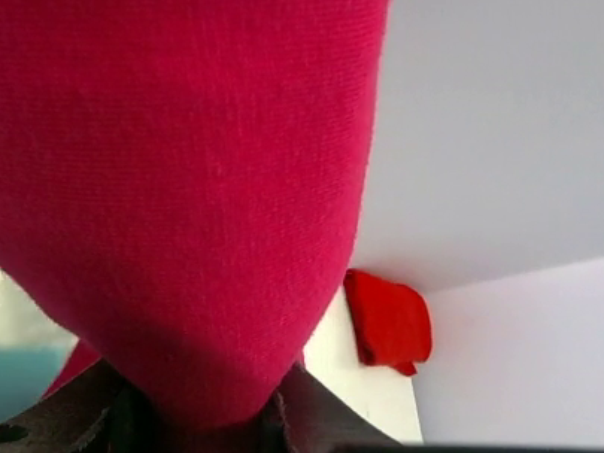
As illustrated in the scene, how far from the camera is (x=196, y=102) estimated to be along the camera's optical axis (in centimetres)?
6.4

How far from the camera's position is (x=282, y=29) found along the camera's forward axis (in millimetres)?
64

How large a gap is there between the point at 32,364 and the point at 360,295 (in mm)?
542

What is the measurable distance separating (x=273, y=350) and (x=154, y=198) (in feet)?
0.102

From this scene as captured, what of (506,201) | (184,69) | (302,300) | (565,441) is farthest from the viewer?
(565,441)

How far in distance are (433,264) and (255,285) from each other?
784 millimetres

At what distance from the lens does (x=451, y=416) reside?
3.289 ft

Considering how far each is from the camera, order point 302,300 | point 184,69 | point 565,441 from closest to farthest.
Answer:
point 184,69 < point 302,300 < point 565,441

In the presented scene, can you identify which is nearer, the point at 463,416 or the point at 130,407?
the point at 130,407

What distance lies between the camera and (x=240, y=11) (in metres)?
0.061

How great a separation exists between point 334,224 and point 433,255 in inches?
28.61

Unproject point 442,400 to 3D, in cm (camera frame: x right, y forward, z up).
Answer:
(23.8, 101.3, -29.8)

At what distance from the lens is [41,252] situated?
0.231 ft

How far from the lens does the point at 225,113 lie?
6.5 centimetres

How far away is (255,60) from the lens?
0.210 ft

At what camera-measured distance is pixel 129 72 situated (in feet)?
0.200

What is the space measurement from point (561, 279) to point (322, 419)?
3.235 ft

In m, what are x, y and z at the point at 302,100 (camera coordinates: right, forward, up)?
(0.000, 0.069, 0.015)

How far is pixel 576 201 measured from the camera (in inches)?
25.59

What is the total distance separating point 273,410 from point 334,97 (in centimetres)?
4.7

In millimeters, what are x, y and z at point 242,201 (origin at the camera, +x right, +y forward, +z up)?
(-7, 72, 3)

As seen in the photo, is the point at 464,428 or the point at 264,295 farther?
the point at 464,428

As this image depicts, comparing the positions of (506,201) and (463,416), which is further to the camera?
(463,416)
